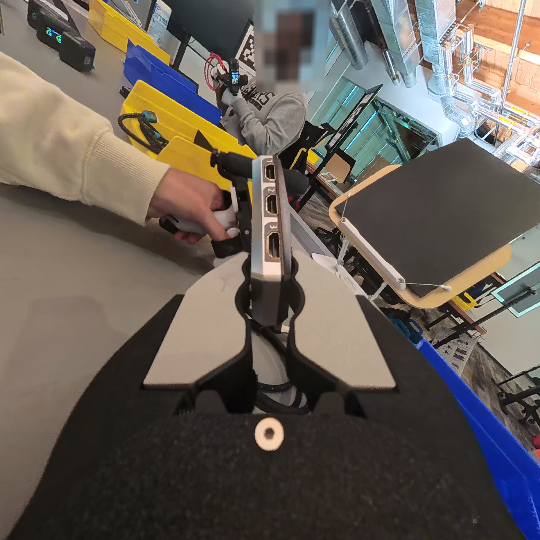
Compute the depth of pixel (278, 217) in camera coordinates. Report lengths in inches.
4.6

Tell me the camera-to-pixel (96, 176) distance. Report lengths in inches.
9.6

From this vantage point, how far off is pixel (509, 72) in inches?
120.4

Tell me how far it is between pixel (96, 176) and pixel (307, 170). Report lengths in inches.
112.6

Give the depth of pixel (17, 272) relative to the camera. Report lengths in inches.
7.6

